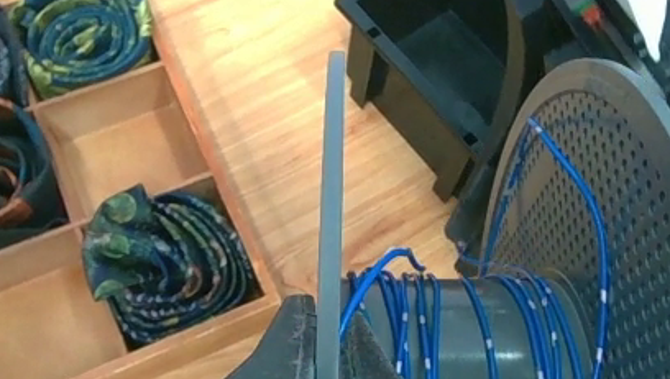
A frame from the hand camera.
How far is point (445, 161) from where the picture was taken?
approx. 45.6 centimeters
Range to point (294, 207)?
approx. 46.8 centimeters
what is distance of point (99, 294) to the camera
approx. 36.5 centimeters
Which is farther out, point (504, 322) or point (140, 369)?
point (140, 369)
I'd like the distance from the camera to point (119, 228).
approx. 37.8 centimeters
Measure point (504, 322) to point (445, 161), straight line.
approx. 29.2 centimeters
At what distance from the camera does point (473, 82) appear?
approx. 51.7 centimeters
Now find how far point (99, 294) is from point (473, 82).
approx. 29.9 centimeters
